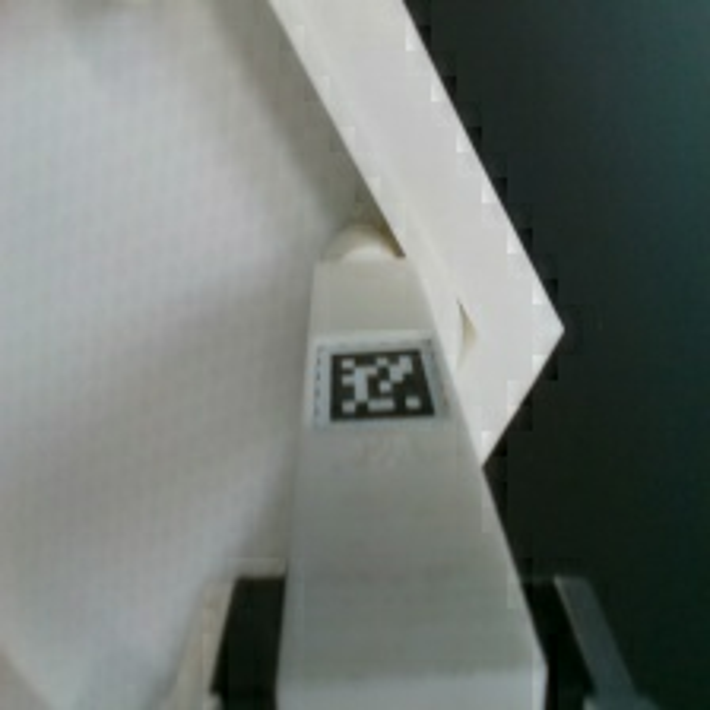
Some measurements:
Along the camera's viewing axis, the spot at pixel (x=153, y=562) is 20 centimeters out.
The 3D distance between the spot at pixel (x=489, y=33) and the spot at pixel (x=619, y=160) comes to 6 centimeters.
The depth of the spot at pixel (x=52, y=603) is 19 centimeters.
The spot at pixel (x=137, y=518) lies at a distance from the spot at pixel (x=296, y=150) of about 10 centimeters.
